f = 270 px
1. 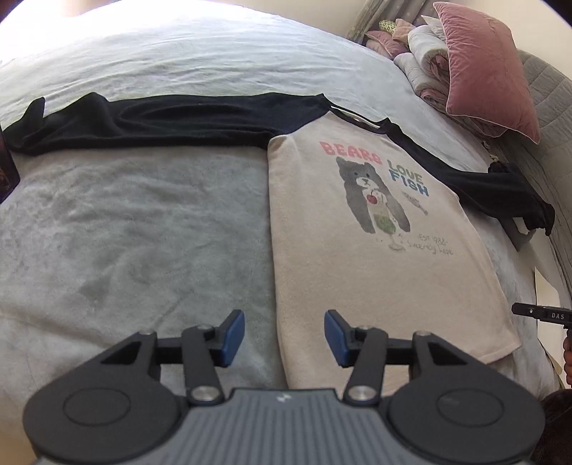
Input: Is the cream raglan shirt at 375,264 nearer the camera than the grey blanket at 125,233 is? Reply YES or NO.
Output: NO
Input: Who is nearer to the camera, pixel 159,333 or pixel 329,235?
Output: Pixel 159,333, I think.
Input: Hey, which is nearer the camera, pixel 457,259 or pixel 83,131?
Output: pixel 83,131
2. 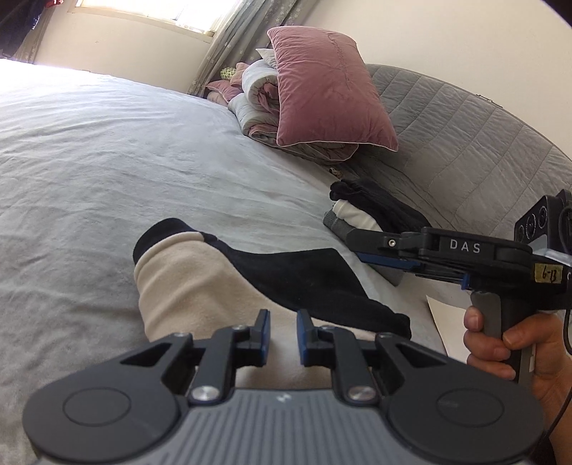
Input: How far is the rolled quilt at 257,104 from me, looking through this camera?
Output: It's 89.0 cm away.
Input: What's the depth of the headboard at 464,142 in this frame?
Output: Roughly 78.0 cm.
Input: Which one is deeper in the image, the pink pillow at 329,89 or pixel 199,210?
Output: The pink pillow at 329,89 is further away.
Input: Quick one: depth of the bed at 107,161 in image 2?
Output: Approximately 31.9 cm.
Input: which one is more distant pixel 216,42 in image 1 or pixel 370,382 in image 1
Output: The farther one is pixel 216,42 in image 1.
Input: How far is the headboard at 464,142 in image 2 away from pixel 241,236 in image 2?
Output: I get 94.2 cm.
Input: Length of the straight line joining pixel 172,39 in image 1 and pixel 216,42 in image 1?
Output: 11.4 cm or so.
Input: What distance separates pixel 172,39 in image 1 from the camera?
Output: Its depth is about 45.5 cm.
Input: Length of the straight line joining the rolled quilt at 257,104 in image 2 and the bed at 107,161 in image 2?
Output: Looks like 72.7 cm.
